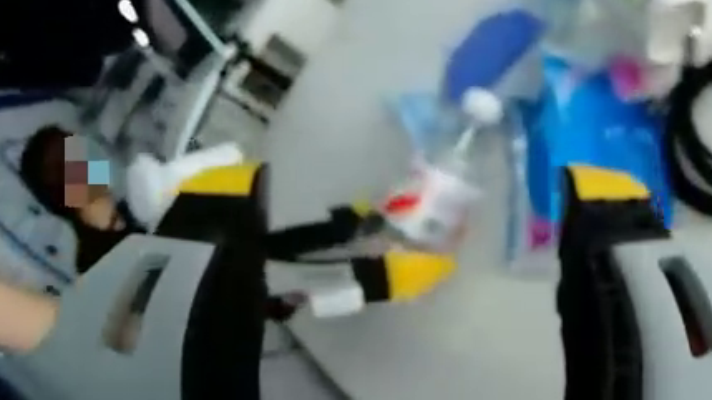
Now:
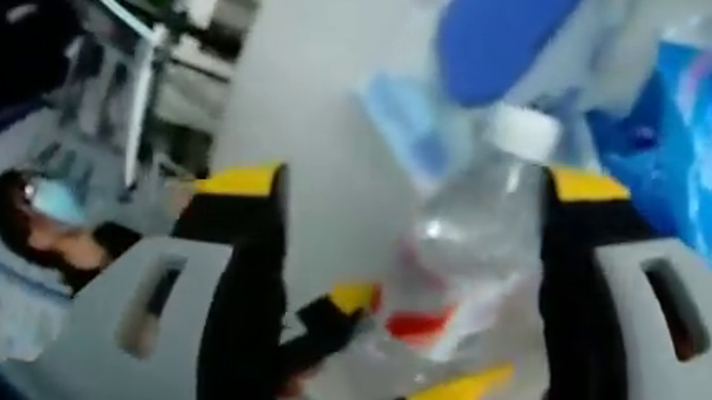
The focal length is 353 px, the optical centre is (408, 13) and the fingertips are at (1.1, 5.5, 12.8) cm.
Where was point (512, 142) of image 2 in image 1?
[470, 102]
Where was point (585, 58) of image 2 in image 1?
[524, 77]
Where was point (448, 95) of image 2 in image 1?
[449, 98]
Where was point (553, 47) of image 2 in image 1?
[509, 72]
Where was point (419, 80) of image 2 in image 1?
[432, 93]
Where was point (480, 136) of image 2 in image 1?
[462, 120]
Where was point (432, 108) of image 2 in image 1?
[438, 107]
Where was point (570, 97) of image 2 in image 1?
[512, 96]
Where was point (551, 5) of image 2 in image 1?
[510, 48]
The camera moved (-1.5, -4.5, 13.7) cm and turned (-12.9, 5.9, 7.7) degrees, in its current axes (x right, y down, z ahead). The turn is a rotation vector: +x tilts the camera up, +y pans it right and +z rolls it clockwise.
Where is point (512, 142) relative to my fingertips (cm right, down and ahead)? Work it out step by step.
Match in image 1: (470, 102)
Lens distortion: small
With the camera's turn undone = (470, 102) rotated by (12.9, -5.9, -7.7) degrees = (437, 14)
Disparity in y = 14 − 142 = -128 px
Pixels from centre = 14 − 13 = 1 px
Depth = (focal length × move down − pixels from centre × move ahead) / disparity = (353 × (-4.5) − 1 × 13.7) / (-128) = (-1588.5 − 13.7) / (-128) = -1602.2 / (-128) = 12.5 cm
Right of the camera ≈ 4.0 cm
Down from the camera ≈ 5.0 cm
From the fingertips = (right, down, depth) − fingertips = (4.0, 5.0, 12.5) − (1.1, 5.5, 12.8) = (2.9, -0.5, -0.3) cm
Between the fingers? maybe
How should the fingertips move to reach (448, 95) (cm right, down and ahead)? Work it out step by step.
Match in image 1: (449, 98)
Lens distortion: small
With the camera's turn undone = (449, 98) rotated by (12.9, -5.9, -7.7) degrees = (417, 13)
Disparity in y = 13 − 95 = -82 px
Pixels from centre = 13 − 13 = 0 px
Depth = (focal length × move down − pixels from centre × move ahead) / disparity = (353 × (-4.5) − 0 × 13.7) / (-82) = (-1588.5 − 0) / (-82) = -1588.5 / (-82) = 19.4 cm
Right of the camera = (x − centre x) × depth / focal length = (448 − 408) × 19.4 / 353 = 2.2 cm
Down from the camera = (y − centre y) × depth / focal length = (95 − 13) × 19.4 / 353 = 4.5 cm
From the fingertips = (right, down, depth) − fingertips = (2.2, 4.5, 19.4) − (1.1, 5.5, 12.8) = (1.1, -1.0, 6.6) cm
Between the fingers? no
